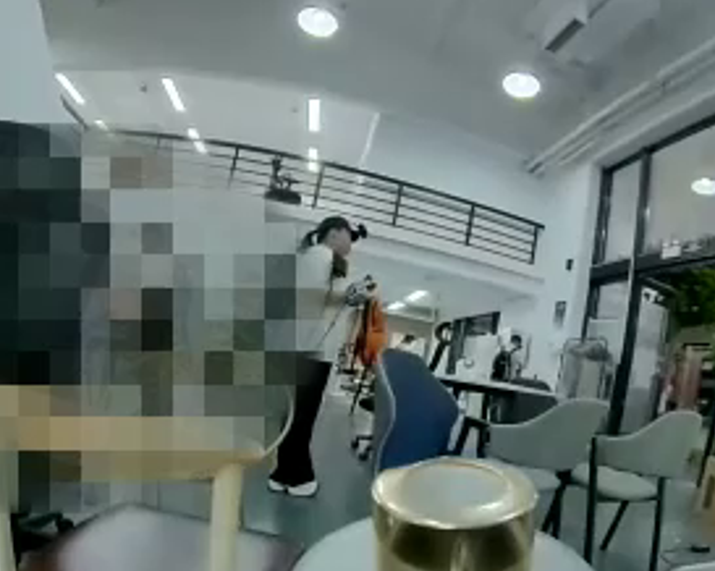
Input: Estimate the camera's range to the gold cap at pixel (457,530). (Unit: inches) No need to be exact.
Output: Somewhere near 2 inches.
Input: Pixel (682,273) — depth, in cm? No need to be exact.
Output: It's roughly 400 centimetres from the lens.
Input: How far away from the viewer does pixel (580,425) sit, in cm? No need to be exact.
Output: Estimated at 114 centimetres.
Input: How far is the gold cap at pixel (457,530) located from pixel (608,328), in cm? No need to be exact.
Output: Around 593 centimetres.
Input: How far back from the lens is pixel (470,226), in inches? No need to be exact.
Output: Roughly 244 inches from the viewpoint.
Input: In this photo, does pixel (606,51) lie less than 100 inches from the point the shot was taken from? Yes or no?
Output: No.
